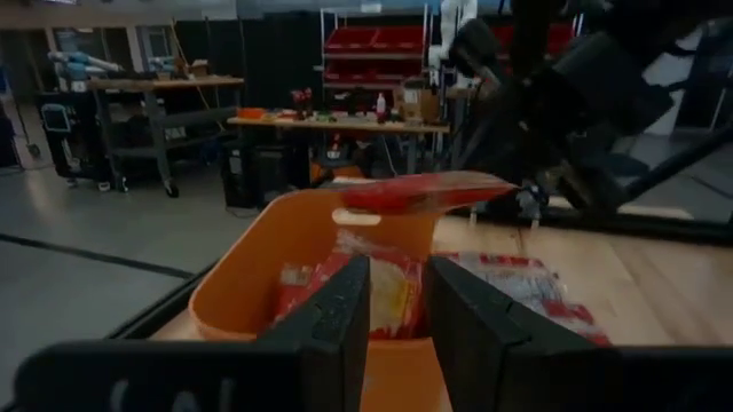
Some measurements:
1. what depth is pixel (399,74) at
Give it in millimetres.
3427 millimetres
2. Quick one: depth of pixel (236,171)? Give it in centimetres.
297.7 centimetres
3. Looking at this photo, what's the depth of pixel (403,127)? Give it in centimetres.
254.1 centimetres
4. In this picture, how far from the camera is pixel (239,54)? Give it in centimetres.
399.5 centimetres
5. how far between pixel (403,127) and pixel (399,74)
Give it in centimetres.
112.1 centimetres
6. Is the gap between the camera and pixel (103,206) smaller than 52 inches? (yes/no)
No
